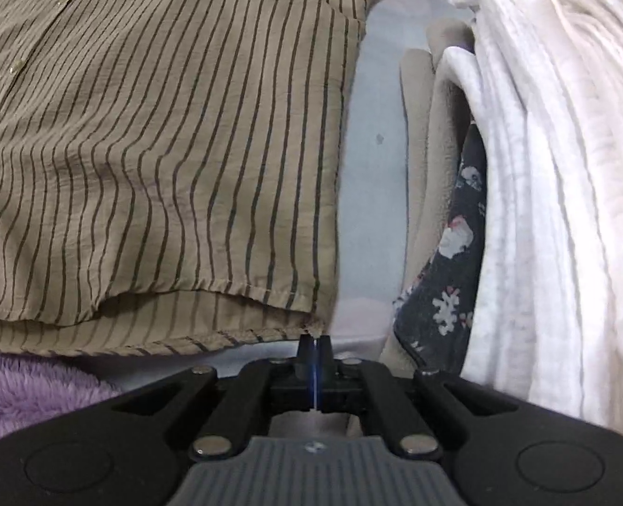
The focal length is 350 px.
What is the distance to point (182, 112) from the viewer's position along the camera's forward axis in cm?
17.5

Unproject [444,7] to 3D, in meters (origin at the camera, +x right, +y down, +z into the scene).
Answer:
(0.119, -0.226, 0.250)

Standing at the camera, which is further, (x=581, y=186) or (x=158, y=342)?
(x=158, y=342)

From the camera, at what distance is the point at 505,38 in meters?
0.12

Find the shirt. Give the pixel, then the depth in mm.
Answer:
[158, 131], 169 mm

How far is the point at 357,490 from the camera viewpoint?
4.3cm

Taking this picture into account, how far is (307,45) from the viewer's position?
196 millimetres

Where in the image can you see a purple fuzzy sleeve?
(17, 394)

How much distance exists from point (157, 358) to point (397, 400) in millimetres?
114

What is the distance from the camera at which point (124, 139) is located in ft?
0.54

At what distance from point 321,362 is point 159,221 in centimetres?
10.5

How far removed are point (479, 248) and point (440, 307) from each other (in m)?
0.03

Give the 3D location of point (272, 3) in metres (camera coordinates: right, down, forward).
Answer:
(-0.028, -0.178, 0.206)

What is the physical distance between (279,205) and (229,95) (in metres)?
0.07

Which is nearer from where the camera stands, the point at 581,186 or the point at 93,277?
the point at 581,186

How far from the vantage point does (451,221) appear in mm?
132

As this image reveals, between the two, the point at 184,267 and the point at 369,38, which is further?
the point at 369,38

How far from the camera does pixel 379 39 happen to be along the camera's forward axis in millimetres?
218

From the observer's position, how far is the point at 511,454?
0.152 feet
